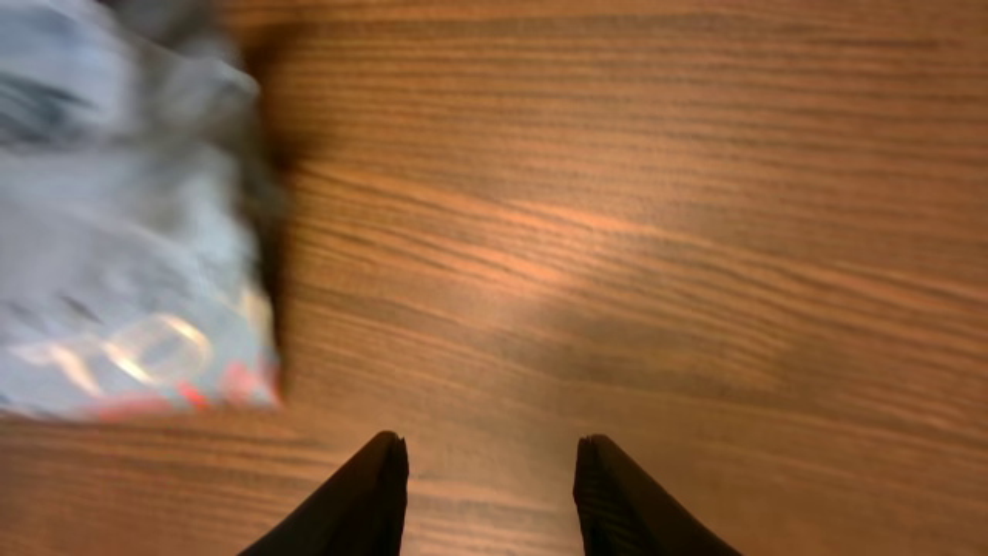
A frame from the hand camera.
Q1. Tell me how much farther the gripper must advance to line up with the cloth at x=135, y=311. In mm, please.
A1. The cloth at x=135, y=311 is 177 millimetres ahead.

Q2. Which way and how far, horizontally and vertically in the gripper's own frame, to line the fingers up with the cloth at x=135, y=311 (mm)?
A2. It's 204 millimetres to the left and 65 millimetres down.

